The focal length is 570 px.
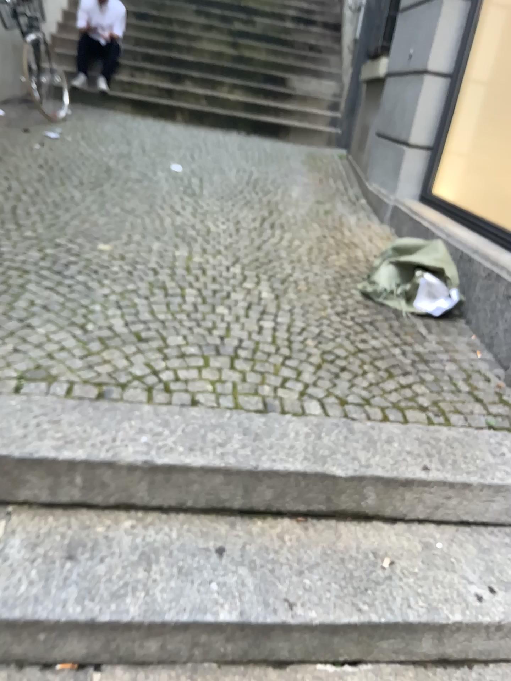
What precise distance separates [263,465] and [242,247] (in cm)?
157

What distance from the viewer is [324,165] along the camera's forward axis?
444 cm

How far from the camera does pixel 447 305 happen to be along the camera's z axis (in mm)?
2291

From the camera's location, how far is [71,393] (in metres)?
1.51

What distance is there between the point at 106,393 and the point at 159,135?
330cm

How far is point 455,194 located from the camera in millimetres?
3551

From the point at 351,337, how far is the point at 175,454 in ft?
2.97

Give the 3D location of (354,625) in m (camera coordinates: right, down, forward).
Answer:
(0.21, 0.62, 1.22)

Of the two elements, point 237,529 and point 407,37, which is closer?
point 237,529

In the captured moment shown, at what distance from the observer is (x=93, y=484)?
1306mm

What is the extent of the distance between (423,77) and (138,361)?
8.85ft

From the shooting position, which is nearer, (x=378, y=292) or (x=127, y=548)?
(x=127, y=548)

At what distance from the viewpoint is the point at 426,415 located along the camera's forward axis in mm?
1704

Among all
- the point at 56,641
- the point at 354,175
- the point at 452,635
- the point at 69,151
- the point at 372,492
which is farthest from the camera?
the point at 354,175

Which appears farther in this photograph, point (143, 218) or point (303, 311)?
point (143, 218)

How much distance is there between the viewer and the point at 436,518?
4.93ft

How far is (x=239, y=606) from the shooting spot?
1.17m

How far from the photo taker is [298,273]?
2.57 metres

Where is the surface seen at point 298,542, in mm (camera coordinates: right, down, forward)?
(103, 495, 1357)

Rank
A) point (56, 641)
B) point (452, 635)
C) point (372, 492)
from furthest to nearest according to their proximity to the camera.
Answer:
point (372, 492)
point (452, 635)
point (56, 641)

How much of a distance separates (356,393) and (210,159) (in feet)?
9.02

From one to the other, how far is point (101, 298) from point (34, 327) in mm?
311

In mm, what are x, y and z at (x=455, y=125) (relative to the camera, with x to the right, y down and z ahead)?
(1180, -1224, 3381)
